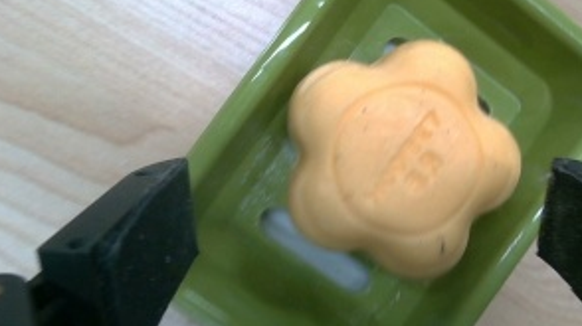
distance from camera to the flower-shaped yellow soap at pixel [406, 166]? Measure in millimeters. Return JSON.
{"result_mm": 107}
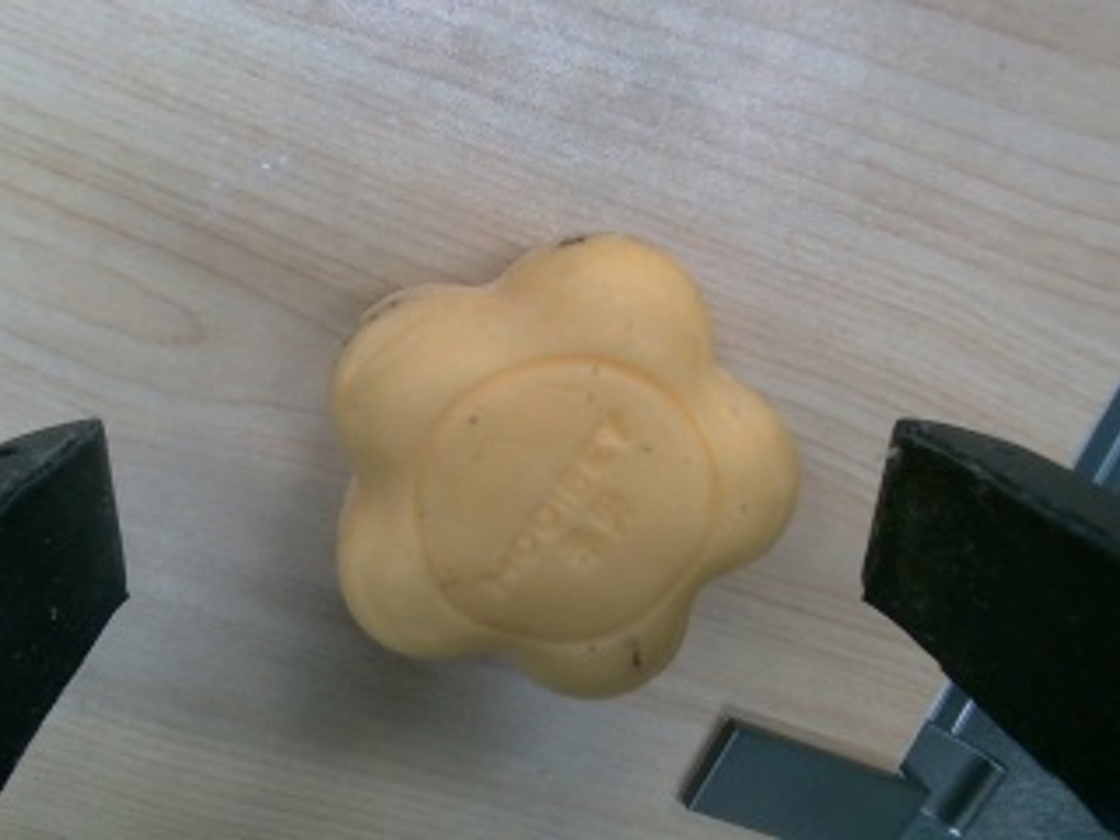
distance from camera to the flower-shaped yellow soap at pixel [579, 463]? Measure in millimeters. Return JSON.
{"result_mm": 93}
